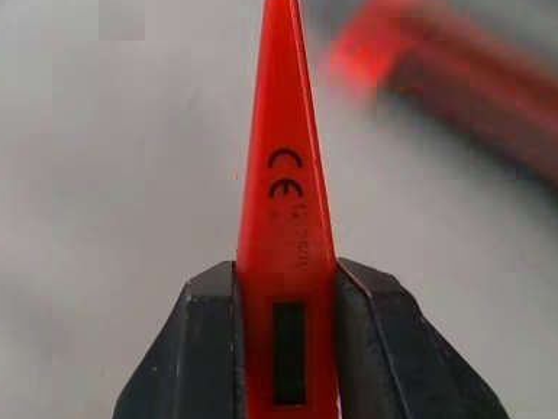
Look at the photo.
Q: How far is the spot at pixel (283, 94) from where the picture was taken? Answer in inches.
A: 3.7 in, roughly.
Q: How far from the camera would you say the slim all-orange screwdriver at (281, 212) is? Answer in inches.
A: 3.6 in from the camera.
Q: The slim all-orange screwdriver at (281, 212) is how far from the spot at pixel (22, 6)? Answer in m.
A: Around 0.153 m.
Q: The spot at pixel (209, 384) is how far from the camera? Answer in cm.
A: About 6.4 cm.
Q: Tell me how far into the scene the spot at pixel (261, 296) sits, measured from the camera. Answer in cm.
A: The camera is 8.9 cm from the spot at pixel (261, 296).
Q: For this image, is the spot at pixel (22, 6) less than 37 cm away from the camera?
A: yes
